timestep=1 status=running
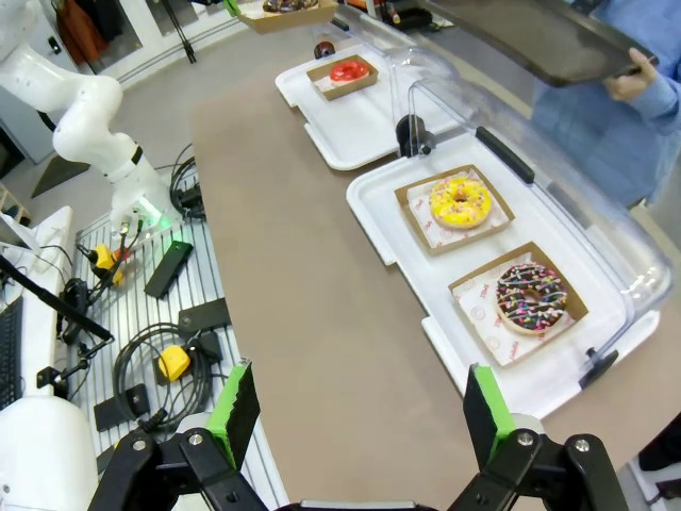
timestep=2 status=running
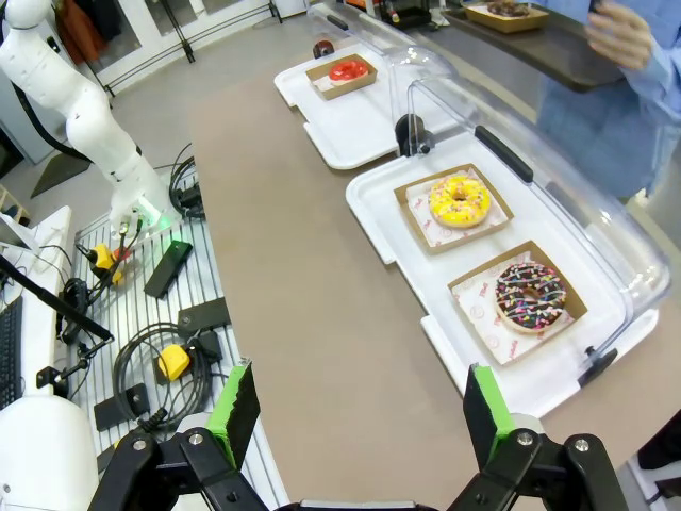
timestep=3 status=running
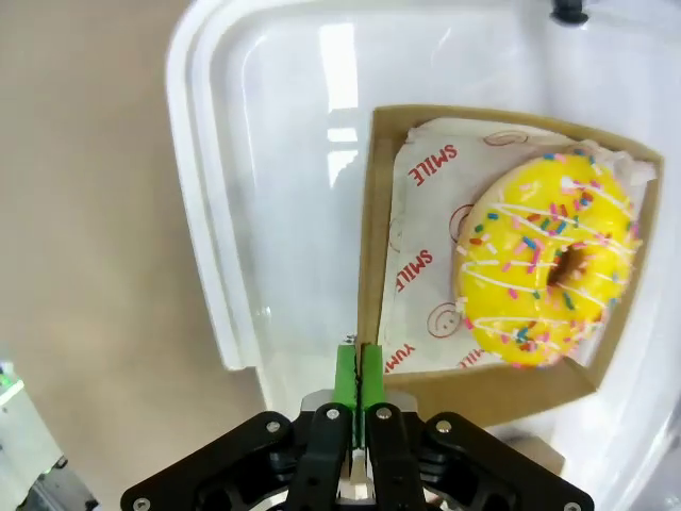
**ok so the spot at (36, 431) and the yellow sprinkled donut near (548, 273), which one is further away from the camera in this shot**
spot at (36, 431)

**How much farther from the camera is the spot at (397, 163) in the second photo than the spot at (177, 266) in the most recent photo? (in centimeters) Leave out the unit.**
43.9

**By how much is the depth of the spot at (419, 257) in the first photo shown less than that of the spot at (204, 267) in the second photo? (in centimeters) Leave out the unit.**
28.1

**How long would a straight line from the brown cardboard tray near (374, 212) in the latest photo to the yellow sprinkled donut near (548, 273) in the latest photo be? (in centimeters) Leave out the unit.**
7.9

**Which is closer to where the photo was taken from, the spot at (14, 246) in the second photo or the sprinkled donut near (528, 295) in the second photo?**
sprinkled donut near (528, 295) in the second photo

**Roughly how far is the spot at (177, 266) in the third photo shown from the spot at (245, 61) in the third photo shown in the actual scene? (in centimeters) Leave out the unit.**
11.1

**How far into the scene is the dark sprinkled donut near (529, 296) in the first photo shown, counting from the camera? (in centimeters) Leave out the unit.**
43.3

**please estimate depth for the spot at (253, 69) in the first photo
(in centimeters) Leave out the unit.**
275.6

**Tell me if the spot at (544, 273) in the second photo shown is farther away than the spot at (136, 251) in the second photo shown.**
No

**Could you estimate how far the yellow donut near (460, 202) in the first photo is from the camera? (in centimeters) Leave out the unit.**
54.8

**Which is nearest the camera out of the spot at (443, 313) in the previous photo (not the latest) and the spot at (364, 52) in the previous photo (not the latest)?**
spot at (443, 313) in the previous photo (not the latest)

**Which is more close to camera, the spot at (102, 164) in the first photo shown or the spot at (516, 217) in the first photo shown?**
spot at (516, 217) in the first photo shown

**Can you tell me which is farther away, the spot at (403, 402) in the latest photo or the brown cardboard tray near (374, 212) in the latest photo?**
brown cardboard tray near (374, 212) in the latest photo

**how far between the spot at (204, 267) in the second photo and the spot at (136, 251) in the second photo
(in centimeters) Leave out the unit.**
24.4

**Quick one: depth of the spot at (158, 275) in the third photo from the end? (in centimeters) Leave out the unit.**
82.2

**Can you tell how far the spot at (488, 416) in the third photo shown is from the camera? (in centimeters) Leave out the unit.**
16.5

